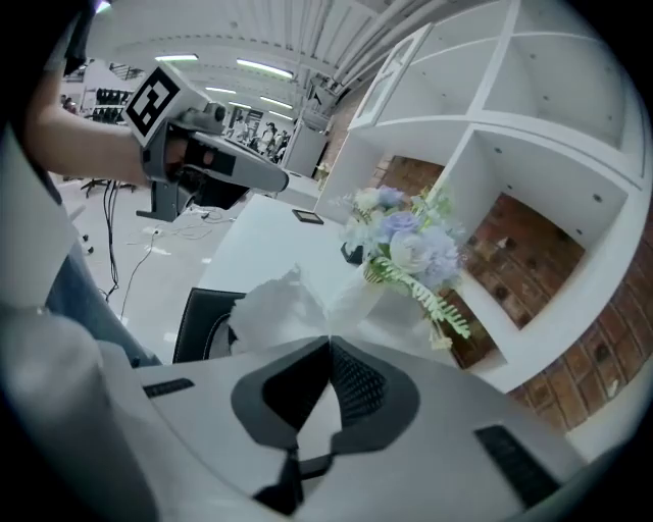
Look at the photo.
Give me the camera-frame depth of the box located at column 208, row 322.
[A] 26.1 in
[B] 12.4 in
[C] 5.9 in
[C]

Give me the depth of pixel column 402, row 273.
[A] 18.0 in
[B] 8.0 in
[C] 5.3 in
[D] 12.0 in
[C]

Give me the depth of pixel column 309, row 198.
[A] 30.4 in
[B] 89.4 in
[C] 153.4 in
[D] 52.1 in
[D]

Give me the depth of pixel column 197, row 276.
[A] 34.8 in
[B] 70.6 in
[A]

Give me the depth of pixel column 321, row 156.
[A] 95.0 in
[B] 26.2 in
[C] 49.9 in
[A]

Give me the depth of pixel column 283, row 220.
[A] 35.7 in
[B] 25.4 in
[B]

